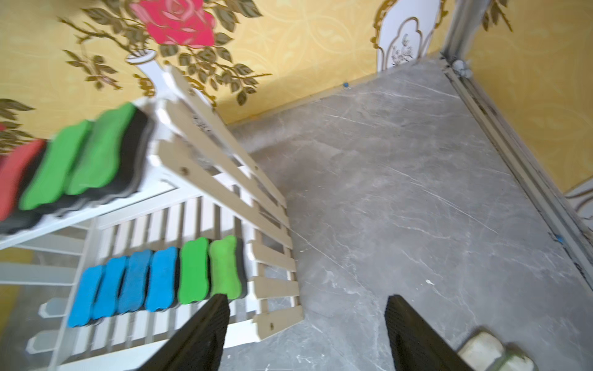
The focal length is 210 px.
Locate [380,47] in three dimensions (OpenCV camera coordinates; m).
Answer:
(0.184, -0.306, 0.490)

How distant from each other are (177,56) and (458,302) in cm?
65.4

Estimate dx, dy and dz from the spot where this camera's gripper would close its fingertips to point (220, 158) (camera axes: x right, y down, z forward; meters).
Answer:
(-0.084, -0.077, 0.116)

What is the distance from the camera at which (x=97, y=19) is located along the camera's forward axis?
0.37 metres

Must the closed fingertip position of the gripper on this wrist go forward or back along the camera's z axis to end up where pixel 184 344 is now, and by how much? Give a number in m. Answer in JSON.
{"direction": "back", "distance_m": 0.027}

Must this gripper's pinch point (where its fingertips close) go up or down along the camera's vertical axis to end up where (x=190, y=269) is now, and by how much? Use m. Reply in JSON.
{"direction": "down", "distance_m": 0.045}

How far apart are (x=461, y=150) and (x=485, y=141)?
45 millimetres

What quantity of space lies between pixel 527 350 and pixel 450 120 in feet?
1.16

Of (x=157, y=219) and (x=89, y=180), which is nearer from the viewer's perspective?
(x=89, y=180)

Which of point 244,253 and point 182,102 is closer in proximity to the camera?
point 182,102

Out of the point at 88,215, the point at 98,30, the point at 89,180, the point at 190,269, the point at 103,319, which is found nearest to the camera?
the point at 89,180

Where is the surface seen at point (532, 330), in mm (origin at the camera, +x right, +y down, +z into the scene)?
(300, 175, 271)

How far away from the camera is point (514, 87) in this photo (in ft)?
1.29

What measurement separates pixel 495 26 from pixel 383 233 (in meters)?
0.43

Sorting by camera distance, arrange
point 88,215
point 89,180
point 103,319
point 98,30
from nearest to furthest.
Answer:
point 89,180 < point 88,215 < point 103,319 < point 98,30

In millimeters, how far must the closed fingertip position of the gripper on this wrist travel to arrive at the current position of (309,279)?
287

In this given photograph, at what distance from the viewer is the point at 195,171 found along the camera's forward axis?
0.548 ft

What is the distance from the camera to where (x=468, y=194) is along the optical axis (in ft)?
1.17

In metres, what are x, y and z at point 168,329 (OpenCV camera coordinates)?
(-0.165, 0.164, 0.256)

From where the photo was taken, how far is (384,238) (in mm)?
361

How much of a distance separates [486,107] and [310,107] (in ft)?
1.25

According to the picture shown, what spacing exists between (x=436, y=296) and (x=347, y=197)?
19.9cm

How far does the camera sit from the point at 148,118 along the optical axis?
169 mm

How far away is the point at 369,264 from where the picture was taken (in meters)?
0.35

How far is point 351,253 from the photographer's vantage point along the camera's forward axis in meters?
0.36

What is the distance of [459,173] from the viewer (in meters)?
0.37

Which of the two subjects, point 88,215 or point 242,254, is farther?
point 242,254
